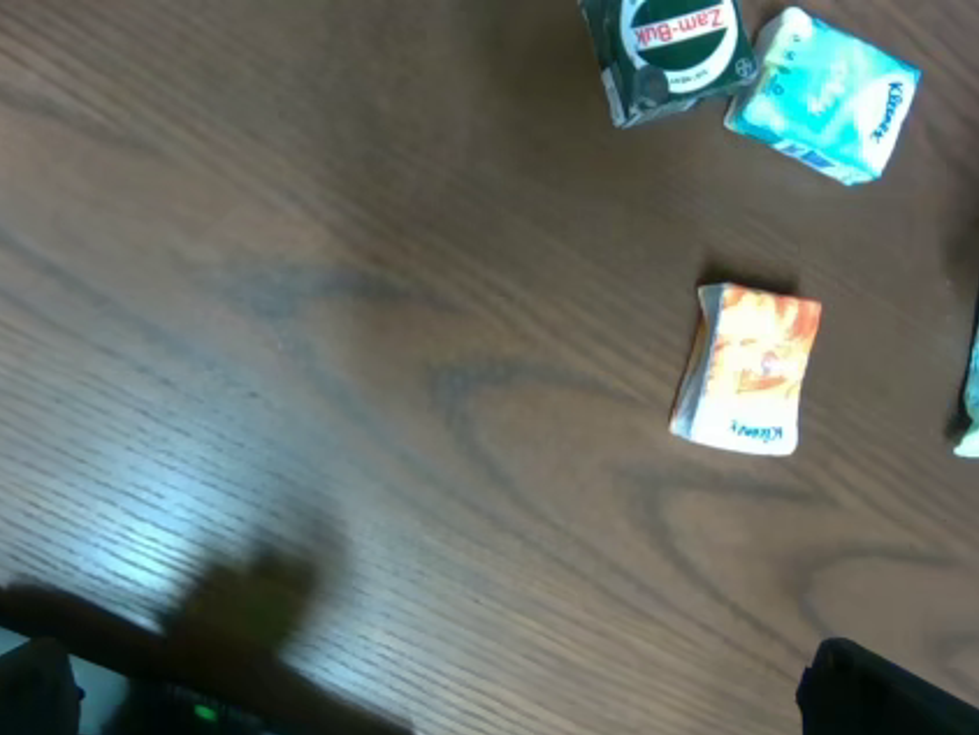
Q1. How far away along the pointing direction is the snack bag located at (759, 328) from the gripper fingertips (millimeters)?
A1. 250 mm.

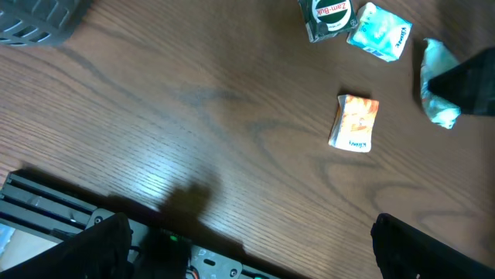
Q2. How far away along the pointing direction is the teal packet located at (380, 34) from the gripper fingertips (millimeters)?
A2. 296 mm.

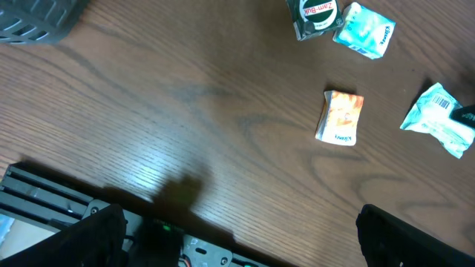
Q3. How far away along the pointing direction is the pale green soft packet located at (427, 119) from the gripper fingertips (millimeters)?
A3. 286 mm.

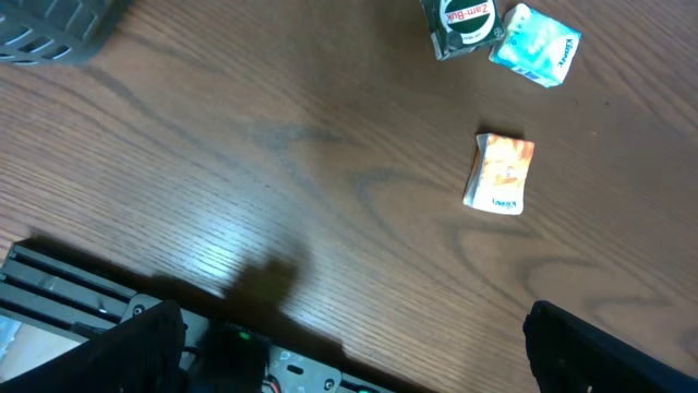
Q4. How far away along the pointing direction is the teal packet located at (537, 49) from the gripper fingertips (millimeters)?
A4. 295 mm.

